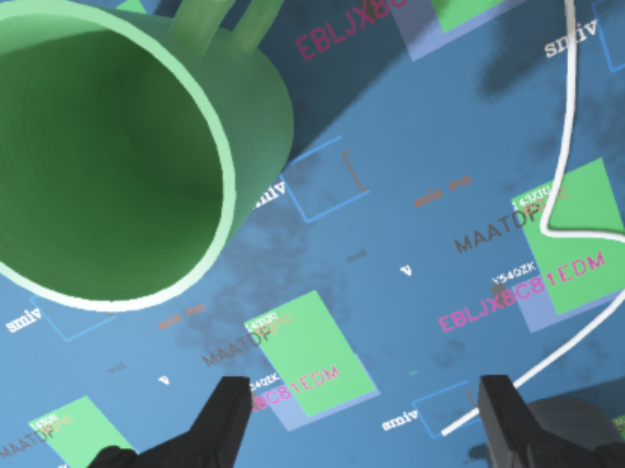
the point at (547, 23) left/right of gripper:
Right
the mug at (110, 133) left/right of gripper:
Left
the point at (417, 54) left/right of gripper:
Right
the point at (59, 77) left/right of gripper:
Left
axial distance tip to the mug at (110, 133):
0.107 m
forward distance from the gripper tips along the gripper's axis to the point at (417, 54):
0.121 m
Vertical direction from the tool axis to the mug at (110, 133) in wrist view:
Up
